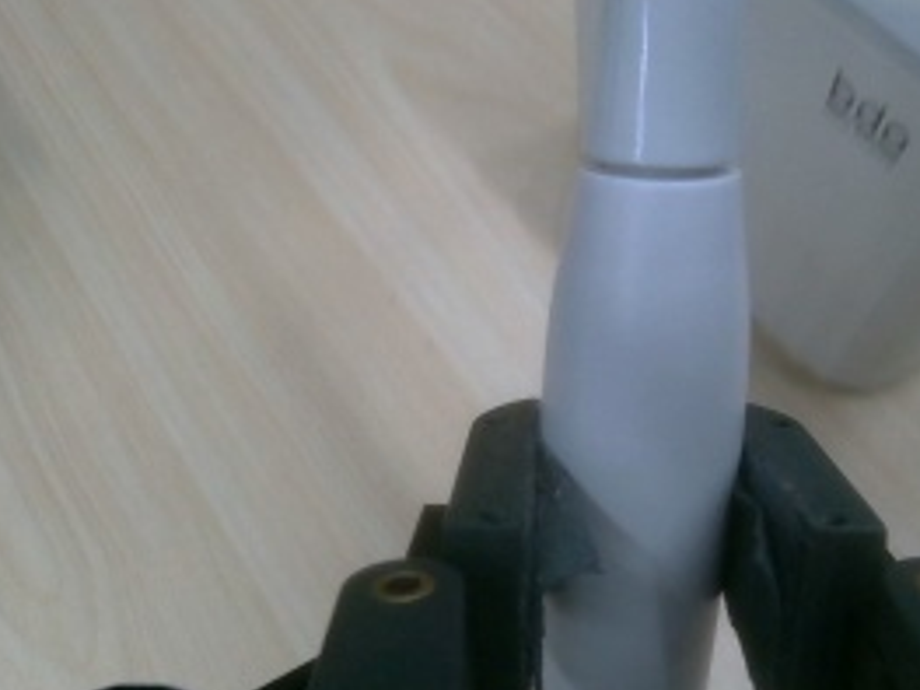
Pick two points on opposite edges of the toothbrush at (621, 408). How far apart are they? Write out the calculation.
True span ≈ 2.3 cm
Edge pixels: (543, 408), (743, 410)
Span in the image = √((743 − 543)² + (410 − 408)²) = 200 px
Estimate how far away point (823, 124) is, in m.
0.159
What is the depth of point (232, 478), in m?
0.220
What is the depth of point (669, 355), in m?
0.080
